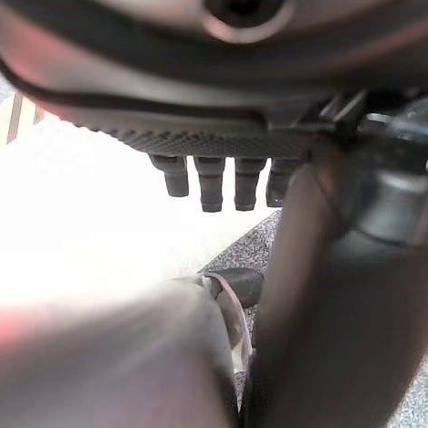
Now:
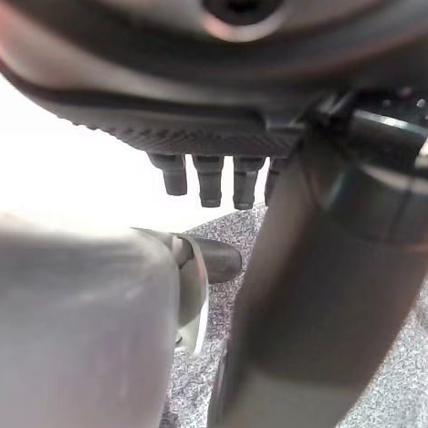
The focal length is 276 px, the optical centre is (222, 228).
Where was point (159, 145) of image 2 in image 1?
on the gripper
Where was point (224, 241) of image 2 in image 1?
[242, 265]
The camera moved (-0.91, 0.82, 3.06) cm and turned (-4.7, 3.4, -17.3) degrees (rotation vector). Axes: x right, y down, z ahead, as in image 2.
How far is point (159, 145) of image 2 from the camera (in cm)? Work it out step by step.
In image 1: it moves with the camera, so can't triangulate
Estimated depth ≈ 7.9 cm
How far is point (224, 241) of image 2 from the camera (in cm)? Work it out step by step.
In image 1: (242, 265)
Lens distortion: small
Corrected for the turn = (242, 265) rotated by (4.7, -3.4, 17.3) degrees = (217, 244)
Parallax in x = 217 − 224 = -7 px, too small to triangulate
Estimated depth ≈ 49.0 cm
